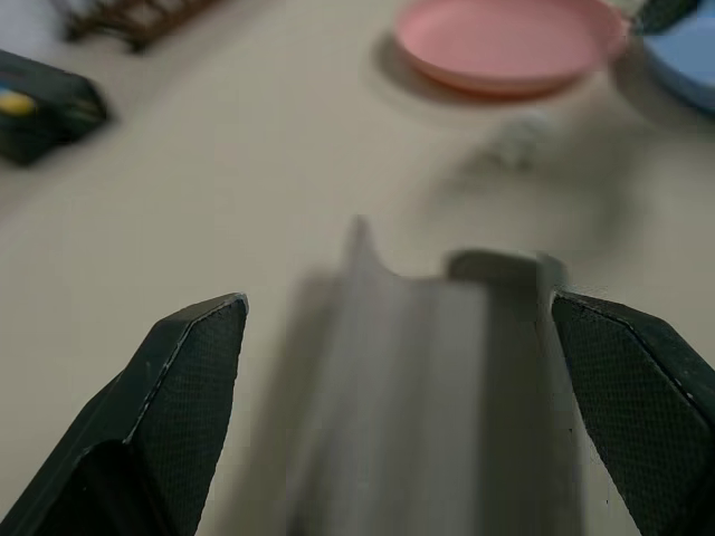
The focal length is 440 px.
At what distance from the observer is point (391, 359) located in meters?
0.21

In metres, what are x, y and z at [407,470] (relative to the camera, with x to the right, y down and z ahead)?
(0.019, 0.081, 0.176)

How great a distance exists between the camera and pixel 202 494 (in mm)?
71

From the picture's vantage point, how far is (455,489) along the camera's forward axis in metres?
0.17

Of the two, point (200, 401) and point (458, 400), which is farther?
point (458, 400)

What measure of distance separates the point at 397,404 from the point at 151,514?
0.470ft

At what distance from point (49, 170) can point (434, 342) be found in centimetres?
32.8

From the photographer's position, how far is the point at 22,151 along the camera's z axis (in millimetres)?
348

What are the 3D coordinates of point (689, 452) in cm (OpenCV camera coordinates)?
(4.5, 2.5, 5.9)

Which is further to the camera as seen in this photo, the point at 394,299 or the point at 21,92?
the point at 21,92

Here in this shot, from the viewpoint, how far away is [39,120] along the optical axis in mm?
347

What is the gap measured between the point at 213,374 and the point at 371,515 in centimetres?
11.8

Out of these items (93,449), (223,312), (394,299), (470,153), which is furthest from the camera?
(470,153)

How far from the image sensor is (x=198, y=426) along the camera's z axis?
72 millimetres

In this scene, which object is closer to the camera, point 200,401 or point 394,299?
point 200,401

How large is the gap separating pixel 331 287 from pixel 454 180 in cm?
11.4

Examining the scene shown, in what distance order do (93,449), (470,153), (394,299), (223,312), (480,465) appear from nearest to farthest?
1. (93,449)
2. (223,312)
3. (480,465)
4. (394,299)
5. (470,153)

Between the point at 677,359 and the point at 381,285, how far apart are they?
17.4 centimetres

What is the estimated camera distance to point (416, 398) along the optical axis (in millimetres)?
195

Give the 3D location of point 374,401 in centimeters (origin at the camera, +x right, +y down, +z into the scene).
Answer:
(0.7, 5.9, 19.6)

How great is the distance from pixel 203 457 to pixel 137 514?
0.01m

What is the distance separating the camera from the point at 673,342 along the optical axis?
0.230 ft

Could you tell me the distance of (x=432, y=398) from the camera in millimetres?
194
